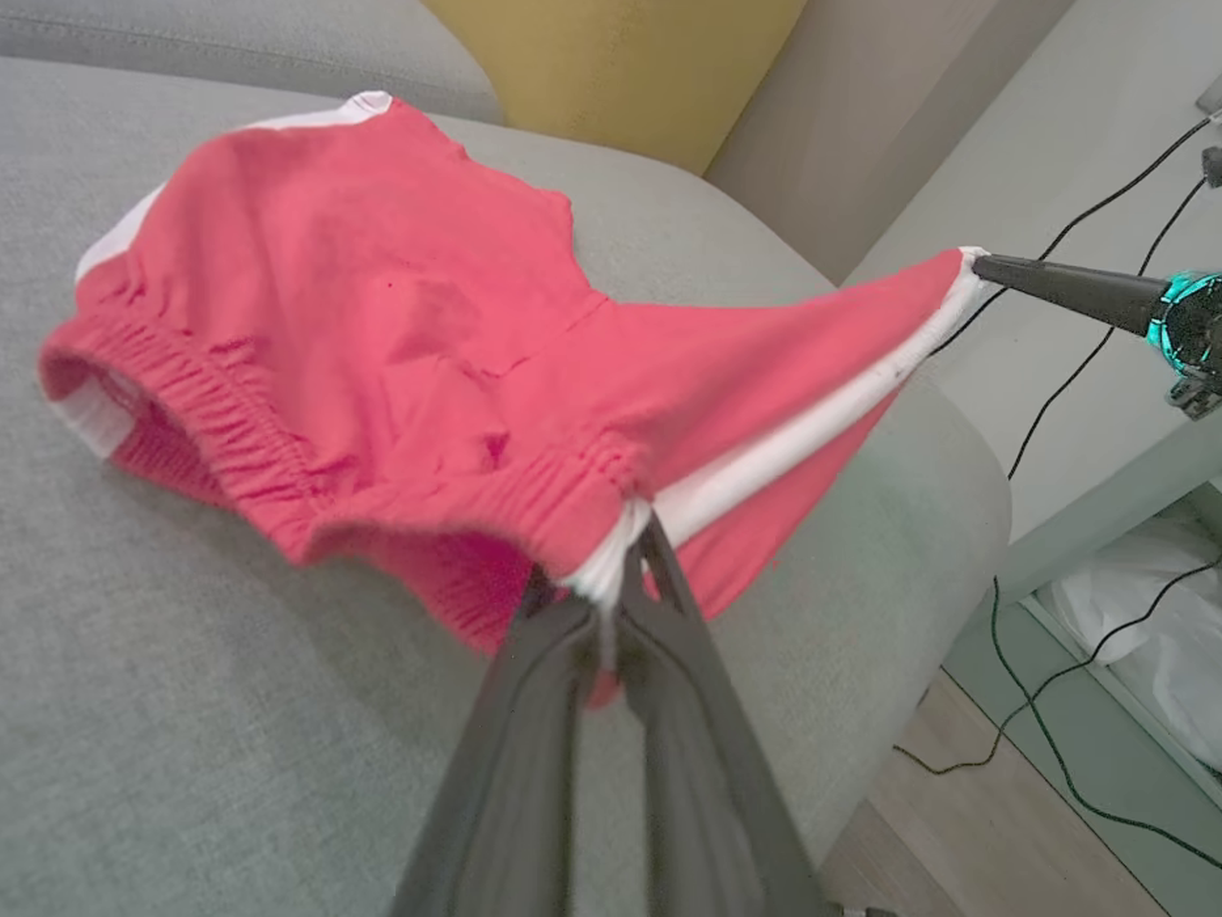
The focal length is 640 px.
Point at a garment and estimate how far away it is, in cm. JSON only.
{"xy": [396, 354], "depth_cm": 22.1}
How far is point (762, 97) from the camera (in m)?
0.849
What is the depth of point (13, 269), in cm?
19.6
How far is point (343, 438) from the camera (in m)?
0.177
